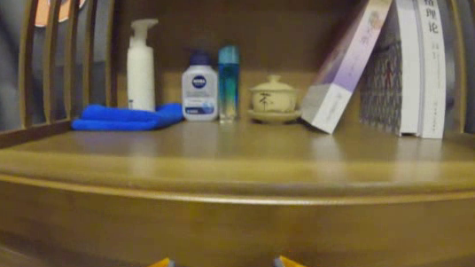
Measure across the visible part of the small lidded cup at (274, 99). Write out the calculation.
True size ≈ 7.3 cm
Edge pixels: (250, 99), (298, 99)
Apparent size = 298 − 250 = 48 px
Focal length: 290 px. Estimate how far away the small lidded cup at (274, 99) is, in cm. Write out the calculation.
Distance = focal length × true size ÷ apparent size = 290 × 7.3 ÷ 48 = 44.1 cm
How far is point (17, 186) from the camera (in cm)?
16.5
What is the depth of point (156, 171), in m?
0.180
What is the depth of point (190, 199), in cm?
15.1
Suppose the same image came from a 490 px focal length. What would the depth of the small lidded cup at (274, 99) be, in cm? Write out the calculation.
Distance = focal length × true size ÷ apparent size = 490 × 7.3 ÷ 48 = 74.5 cm
